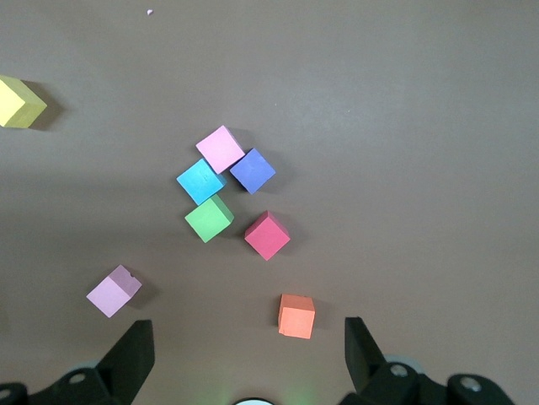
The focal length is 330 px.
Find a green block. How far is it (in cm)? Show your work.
Pixel: (212, 215)
Edge pixels: (194, 230), (226, 205)
Span in the image = √((226 − 194)² + (230 − 205)²) = 41 px
Real span ≈ 7.4 cm
Depth = focal length × real span / span in the image = 330 × 7.4 / 41 = 59.6 cm
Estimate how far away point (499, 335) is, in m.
0.70
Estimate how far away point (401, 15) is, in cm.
58.0
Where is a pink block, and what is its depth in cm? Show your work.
Pixel: (220, 148)
Edge pixels: (210, 135), (231, 164)
Span in the image = √((231 − 210)² + (164 − 135)²) = 36 px
Real span ≈ 6.1 cm
Depth = focal length × real span / span in the image = 330 × 6.1 / 36 = 55.9 cm
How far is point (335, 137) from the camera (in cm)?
61.7
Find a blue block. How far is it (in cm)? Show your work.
Pixel: (199, 180)
Edge pixels: (191, 167), (213, 194)
Span in the image = √((213 − 191)² + (194 − 167)²) = 35 px
Real span ≈ 6.0 cm
Depth = focal length × real span / span in the image = 330 × 6.0 / 35 = 56.6 cm
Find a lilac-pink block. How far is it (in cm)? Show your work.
Pixel: (113, 293)
Edge pixels: (103, 280), (125, 302)
Span in the image = √((125 − 103)² + (302 − 280)²) = 31 px
Real span ≈ 5.7 cm
Depth = focal length × real span / span in the image = 330 × 5.7 / 31 = 60.7 cm
